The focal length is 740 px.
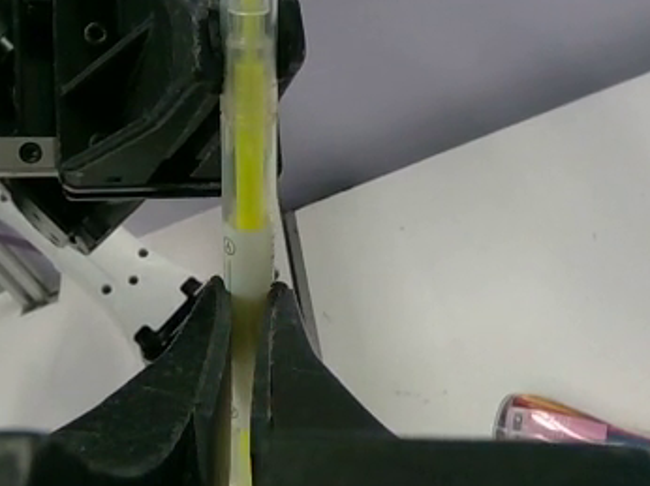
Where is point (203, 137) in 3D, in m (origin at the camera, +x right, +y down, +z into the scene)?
(-0.025, -0.022, 0.152)

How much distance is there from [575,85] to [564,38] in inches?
2.32

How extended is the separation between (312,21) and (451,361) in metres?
0.339

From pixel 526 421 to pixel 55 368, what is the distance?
1.556 feet

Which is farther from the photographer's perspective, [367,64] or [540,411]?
[367,64]

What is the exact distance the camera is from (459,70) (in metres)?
0.748

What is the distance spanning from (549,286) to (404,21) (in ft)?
0.944

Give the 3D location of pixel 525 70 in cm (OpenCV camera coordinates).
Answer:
(20.4, -17.8, 76.0)

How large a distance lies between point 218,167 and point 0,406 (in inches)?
25.80

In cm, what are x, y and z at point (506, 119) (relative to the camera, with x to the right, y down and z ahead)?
(19.3, -13.3, 79.5)

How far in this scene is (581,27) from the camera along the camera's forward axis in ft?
2.424

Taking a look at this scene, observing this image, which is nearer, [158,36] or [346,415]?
[346,415]

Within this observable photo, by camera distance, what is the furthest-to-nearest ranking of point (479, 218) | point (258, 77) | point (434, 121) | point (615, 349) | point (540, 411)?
point (434, 121) → point (479, 218) → point (615, 349) → point (540, 411) → point (258, 77)

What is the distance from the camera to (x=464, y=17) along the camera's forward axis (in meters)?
0.713

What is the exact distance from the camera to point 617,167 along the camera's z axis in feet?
2.167

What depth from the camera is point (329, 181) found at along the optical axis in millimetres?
814

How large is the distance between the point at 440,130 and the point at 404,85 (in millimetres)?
72

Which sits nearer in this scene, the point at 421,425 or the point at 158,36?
the point at 158,36

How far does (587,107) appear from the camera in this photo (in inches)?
28.69

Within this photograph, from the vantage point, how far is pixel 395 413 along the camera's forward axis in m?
0.569

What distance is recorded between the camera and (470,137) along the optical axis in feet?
2.638

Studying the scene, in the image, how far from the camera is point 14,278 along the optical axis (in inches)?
31.63

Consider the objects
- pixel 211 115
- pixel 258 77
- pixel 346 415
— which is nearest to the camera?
pixel 346 415
